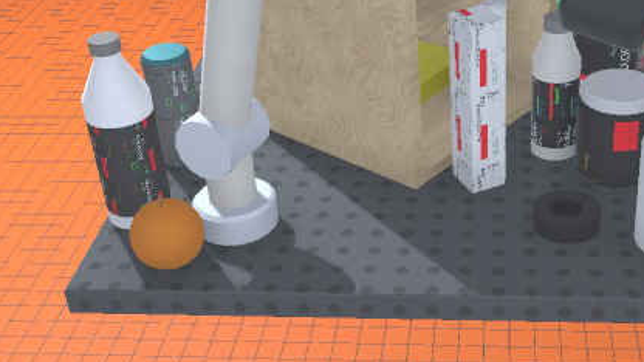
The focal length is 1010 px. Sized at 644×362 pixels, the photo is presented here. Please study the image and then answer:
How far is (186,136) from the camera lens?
97.1cm

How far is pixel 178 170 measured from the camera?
45.41 inches

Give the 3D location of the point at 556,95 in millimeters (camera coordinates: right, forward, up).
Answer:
(248, 1056, 91)

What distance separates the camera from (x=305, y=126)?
116.3cm

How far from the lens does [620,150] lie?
1.013m

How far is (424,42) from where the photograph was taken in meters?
1.288

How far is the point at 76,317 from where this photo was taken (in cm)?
200.2

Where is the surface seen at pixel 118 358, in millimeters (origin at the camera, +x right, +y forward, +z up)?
(-370, 1889, -323)

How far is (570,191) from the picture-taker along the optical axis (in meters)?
1.011

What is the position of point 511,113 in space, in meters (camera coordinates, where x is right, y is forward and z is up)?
(0.221, 1.171, 0.079)

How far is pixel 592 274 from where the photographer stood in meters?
0.925

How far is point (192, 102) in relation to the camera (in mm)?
1125
